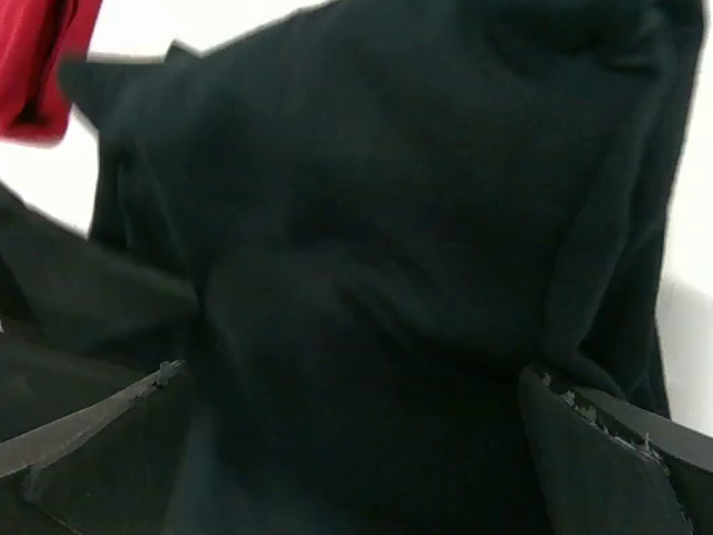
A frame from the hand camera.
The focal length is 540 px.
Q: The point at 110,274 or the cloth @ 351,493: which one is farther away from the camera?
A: point at 110,274
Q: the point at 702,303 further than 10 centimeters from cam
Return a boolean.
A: True
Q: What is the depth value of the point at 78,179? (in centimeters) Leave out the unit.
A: 30.5
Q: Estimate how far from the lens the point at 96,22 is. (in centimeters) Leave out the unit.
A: 31.1
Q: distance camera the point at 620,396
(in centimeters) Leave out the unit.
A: 12.7
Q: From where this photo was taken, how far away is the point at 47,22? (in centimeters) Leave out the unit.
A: 31.0
